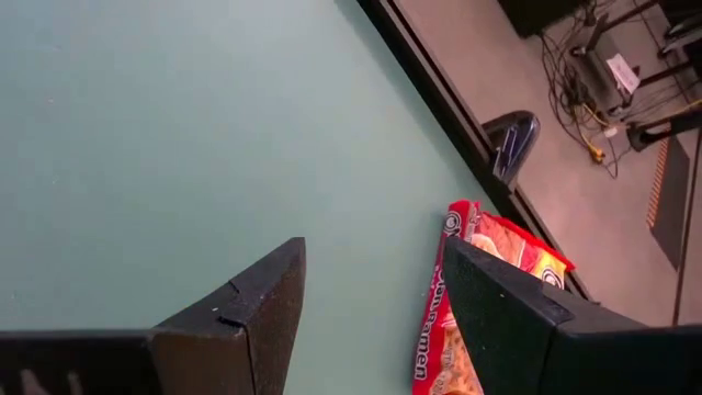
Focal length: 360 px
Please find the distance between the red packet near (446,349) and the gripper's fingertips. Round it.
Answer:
About 12 centimeters.
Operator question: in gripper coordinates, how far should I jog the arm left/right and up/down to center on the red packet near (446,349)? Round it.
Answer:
Right 4 centimeters / down 10 centimeters.
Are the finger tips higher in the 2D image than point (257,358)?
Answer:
Yes.
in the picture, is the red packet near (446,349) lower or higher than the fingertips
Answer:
Lower.
